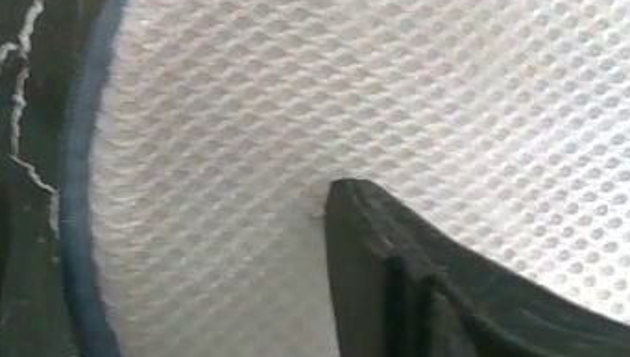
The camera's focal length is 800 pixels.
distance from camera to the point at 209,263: 14.6 cm.
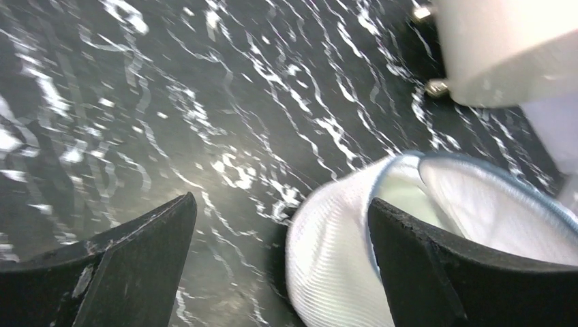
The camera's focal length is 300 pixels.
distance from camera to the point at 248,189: 30.3 cm.
